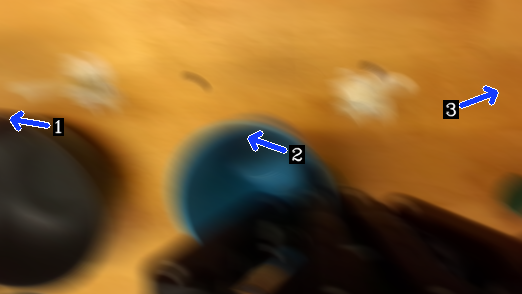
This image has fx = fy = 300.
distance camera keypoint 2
220 mm.
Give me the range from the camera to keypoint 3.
266 mm.
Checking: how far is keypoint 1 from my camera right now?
227 mm.
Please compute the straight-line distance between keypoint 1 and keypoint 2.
181 mm.
